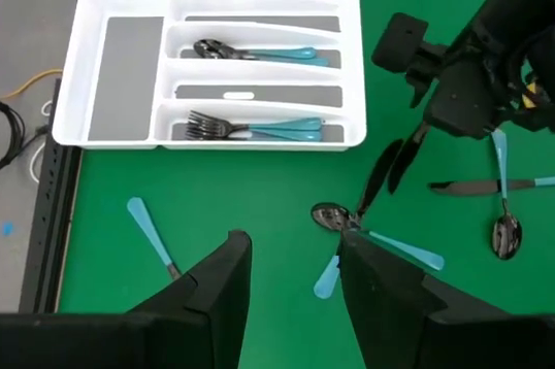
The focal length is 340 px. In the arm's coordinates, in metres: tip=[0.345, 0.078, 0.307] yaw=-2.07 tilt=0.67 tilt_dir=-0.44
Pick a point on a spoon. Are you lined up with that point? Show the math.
Spoon: at (508, 228)
Going straight down, the gripper lands at: (290, 285)
Gap right in the image ≈ 0.264 m
Gap up in the image ≈ 0.064 m
Image right, in the arm's axes = (cos(yaw), sin(yaw)) = (cos(-2.07), sin(-2.07)) = (-0.479, -0.878)
Image up, in the arm's axes = (-sin(yaw), cos(yaw)) = (0.878, -0.479)
Move = gap right × image right + gap up × image up = 0.264 × (-0.479, -0.878) + 0.064 × (0.878, -0.479) = (-0.070, -0.262) m
New position = tip + move = (0.345, 0.078) + (-0.070, -0.262) = (0.275, -0.184) m
Length of the move = √((-0.070)² + (-0.262)²) = 0.271 m
Lined up (within 0.02 m)? 0.271 ≥ 0.02, so no
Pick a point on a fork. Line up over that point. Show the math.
Fork: at (207, 128)
Going straight down, the gripper lands at: (290, 285)
Gap right in the image ≈ -0.105 m
Gap up in the image ≈ 0.197 m
Image right, in the arm's axes = (cos(yaw), sin(yaw)) = (cos(-2.07), sin(-2.07)) = (-0.479, -0.878)
Image up, in the arm's axes = (-sin(yaw), cos(yaw)) = (0.878, -0.479)
Move = gap right × image right + gap up × image up = -0.105 × (-0.479, -0.878) + 0.197 × (0.878, -0.479) = (0.223, -0.002) m
New position = tip + move = (0.345, 0.078) + (0.223, -0.002) = (0.568, 0.076) m
Length of the move = √(0.223² + (-0.002)²) = 0.223 m
Lined up before moving (within 0.02 m)? 0.223 ≥ 0.02, so no
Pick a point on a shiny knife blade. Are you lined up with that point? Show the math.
Shiny knife blade: at (478, 187)
Going straight down, the gripper lands at: (290, 285)
Gap right in the image ≈ 0.241 m
Gap up in the image ≈ 0.119 m
Image right, in the arm's axes = (cos(yaw), sin(yaw)) = (cos(-2.07), sin(-2.07)) = (-0.479, -0.878)
Image up, in the arm's axes = (-sin(yaw), cos(yaw)) = (0.878, -0.479)
Move = gap right × image right + gap up × image up = 0.241 × (-0.479, -0.878) + 0.119 × (0.878, -0.479) = (-0.011, -0.269) m
New position = tip + move = (0.345, 0.078) + (-0.011, -0.269) = (0.334, -0.191) m
Length of the move = √((-0.011)² + (-0.269)²) = 0.269 m
Lined up (within 0.02 m)? 0.269 ≥ 0.02, so no
